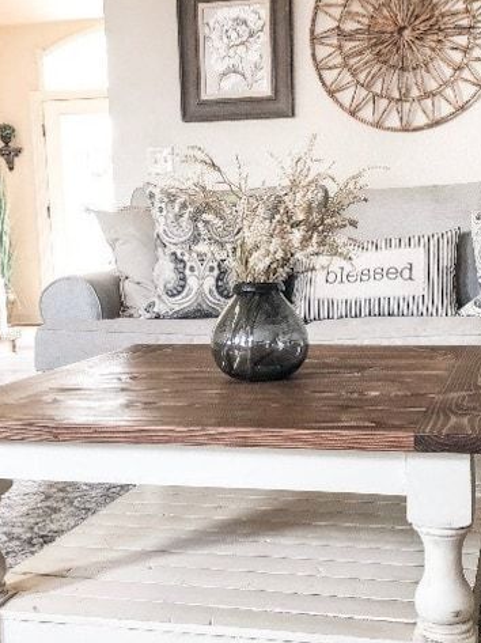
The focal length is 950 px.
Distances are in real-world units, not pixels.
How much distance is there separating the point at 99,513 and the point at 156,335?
1.31 metres

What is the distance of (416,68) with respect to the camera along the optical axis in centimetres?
422

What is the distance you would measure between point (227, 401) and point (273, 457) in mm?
275

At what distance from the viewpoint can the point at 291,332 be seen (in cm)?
205

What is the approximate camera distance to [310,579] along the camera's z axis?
1751mm

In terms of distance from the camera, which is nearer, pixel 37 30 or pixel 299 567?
pixel 299 567

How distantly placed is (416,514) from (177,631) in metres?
0.47

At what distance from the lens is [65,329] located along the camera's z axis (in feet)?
11.7

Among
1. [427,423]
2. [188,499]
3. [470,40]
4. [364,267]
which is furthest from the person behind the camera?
[470,40]

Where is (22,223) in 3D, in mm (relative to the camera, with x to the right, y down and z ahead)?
(-2011, -901, 8745)

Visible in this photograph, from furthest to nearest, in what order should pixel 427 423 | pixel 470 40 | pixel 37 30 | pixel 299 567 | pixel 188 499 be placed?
pixel 37 30, pixel 470 40, pixel 188 499, pixel 299 567, pixel 427 423

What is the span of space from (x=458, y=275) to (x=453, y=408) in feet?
6.80

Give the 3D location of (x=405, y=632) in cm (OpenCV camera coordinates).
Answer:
(27, 50, 153)

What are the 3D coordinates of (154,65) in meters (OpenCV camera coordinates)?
(-0.41, -1.21, 4.53)

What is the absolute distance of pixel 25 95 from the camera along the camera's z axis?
28.4 feet

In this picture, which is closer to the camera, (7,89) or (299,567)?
(299,567)

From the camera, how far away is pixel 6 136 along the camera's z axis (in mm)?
8621

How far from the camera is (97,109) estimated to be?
28.3 ft

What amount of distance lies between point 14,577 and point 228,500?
0.63 metres

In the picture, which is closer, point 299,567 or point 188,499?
point 299,567

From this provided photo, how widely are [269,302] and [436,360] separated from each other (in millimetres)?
504

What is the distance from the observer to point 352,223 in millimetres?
2041

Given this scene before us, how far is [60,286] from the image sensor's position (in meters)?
3.63
